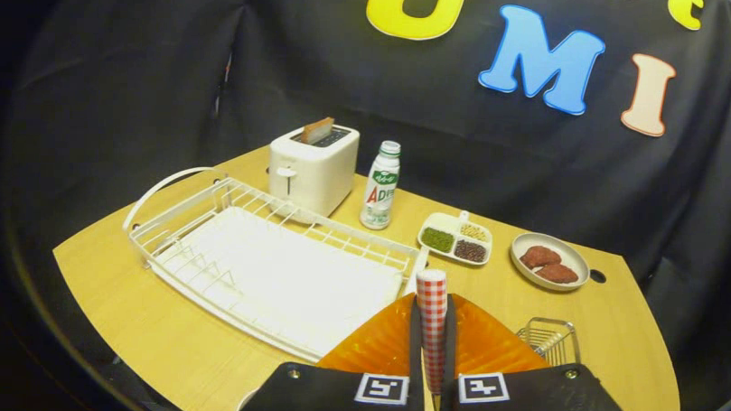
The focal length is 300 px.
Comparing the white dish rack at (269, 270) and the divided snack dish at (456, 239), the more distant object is the divided snack dish.
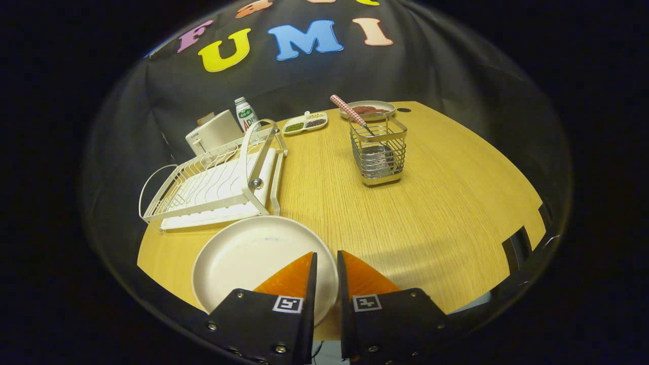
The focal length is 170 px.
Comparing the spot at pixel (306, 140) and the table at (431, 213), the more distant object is the spot at pixel (306, 140).
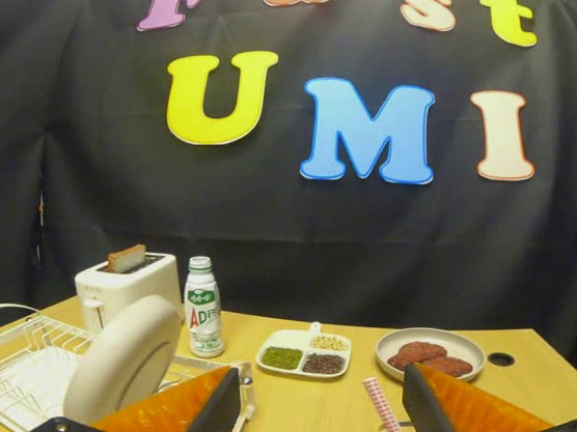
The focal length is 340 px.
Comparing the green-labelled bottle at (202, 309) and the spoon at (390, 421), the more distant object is the green-labelled bottle.
